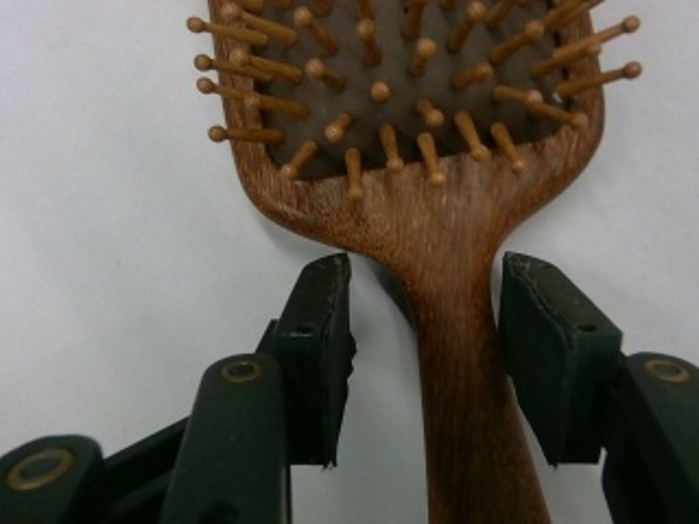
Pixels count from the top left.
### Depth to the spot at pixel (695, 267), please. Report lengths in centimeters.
Roughly 10.7 cm from the viewpoint.

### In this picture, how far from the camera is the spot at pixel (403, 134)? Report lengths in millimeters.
Somewhere near 96 mm.

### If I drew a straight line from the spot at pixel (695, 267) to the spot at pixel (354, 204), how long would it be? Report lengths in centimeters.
About 8.3 cm apart.

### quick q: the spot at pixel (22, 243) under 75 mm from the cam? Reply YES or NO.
NO

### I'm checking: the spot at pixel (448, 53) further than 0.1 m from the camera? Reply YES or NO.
NO

